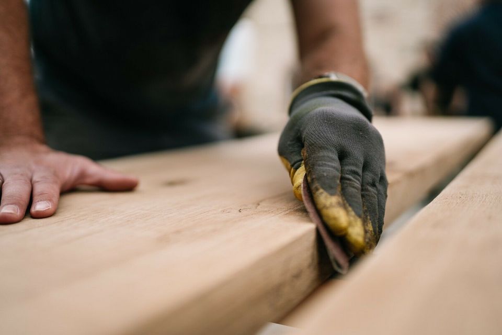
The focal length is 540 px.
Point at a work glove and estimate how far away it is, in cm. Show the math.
Pixel: (338, 162)
Edges: (314, 83), (366, 253)
Apparent size = √((366 - 314)² + (253 - 83)²) = 178 px
Actual size ≈ 17.7 cm
Distance from the camera = focal length · actual size / apparent size = 540 · 17.7 / 178 = 53.7 cm
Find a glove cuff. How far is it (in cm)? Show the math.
Pixel: (331, 91)
Edges: (295, 90), (365, 99)
Apparent size = √((365 - 295)² + (99 - 90)²) = 71 px
Actual size ≈ 8.6 cm
Distance from the camera = focal length · actual size / apparent size = 540 · 8.6 / 71 = 65.4 cm
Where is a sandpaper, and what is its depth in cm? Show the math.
Pixel: (326, 234)
Edges: (301, 182), (345, 272)
Apparent size = √((345 - 301)² + (272 - 182)²) = 100 px
Actual size ≈ 9.0 cm
Distance from the camera = focal length · actual size / apparent size = 540 · 9.0 / 100 = 48.6 cm
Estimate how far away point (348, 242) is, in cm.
48.1
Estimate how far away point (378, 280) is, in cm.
39.1
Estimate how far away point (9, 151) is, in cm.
62.9
